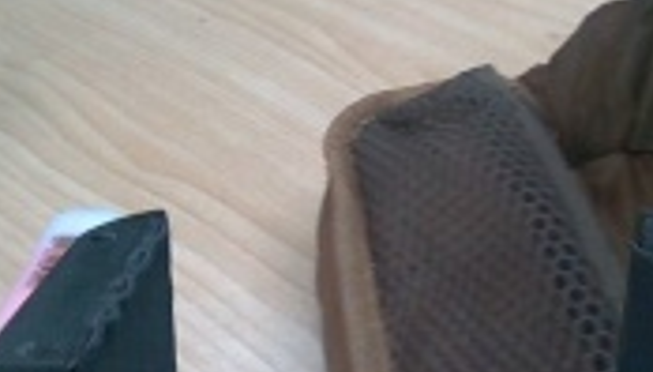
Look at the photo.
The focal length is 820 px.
> Check: the surface at (591, 298) nearer than 10 in to camera? Reply YES or NO.
YES.
> How far back is the surface at (531, 35) relative to the surface at (636, 163), as seen by the camera (inches)? Number only.
3.8
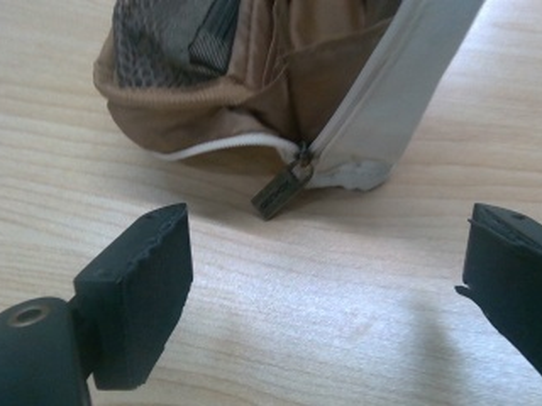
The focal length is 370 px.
> Check: the surface at (359, 58) nearer than 7 in to camera? Reply YES or NO.
YES.
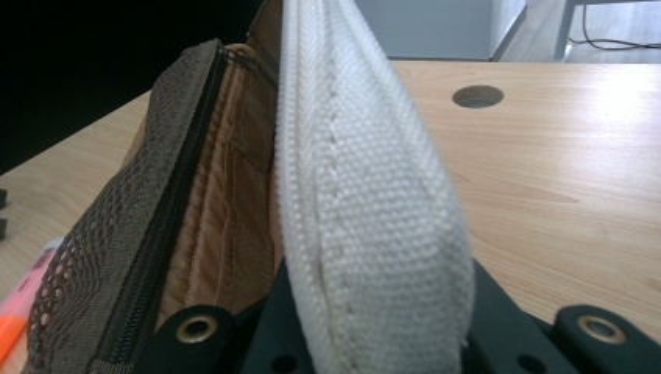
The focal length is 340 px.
> Check: the surface at (474, 52) nearer than 90 in to camera? Reply YES or NO.
YES.
